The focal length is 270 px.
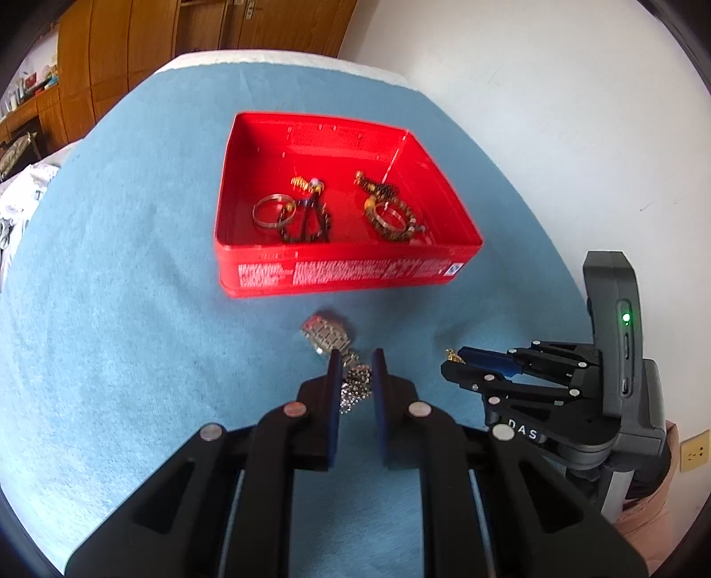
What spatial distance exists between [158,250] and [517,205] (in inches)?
24.88

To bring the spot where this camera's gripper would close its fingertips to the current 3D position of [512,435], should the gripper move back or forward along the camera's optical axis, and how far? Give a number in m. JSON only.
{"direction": "back", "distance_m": 0.069}

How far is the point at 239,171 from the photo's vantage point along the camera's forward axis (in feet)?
0.931

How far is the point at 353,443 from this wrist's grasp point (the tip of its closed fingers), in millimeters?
95

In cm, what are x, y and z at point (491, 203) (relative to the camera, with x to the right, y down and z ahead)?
(25.6, -17.1, 45.3)

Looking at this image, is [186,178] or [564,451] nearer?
[564,451]

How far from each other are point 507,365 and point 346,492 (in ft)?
0.505

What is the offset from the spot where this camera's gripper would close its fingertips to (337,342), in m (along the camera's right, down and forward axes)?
(-0.014, 0.004, 0.082)

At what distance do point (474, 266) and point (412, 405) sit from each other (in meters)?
0.296

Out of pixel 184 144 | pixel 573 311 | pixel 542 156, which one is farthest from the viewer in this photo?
pixel 542 156

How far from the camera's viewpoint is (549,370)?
163 mm

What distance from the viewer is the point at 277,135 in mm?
306

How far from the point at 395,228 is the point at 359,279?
97 mm

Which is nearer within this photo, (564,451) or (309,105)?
(564,451)

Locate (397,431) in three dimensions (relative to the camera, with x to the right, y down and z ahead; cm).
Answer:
(1.2, 4.0, 7.1)

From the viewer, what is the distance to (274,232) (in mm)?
261

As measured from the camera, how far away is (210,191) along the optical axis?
266mm

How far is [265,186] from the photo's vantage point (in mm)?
293

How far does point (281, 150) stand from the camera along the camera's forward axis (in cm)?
33.0

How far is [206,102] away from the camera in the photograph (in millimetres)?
375

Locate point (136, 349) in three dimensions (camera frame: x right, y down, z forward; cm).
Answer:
(-17.7, 4.5, 16.3)

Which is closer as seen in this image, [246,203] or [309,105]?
[246,203]

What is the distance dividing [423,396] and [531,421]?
11.7 cm

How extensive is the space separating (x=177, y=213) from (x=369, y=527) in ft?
1.120

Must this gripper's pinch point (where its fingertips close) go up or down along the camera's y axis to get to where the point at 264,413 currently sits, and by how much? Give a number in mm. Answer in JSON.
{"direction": "down", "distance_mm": 52}

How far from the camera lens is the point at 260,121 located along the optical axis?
0.278 metres

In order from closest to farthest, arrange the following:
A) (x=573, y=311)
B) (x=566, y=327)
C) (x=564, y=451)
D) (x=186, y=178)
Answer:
(x=564, y=451), (x=186, y=178), (x=566, y=327), (x=573, y=311)
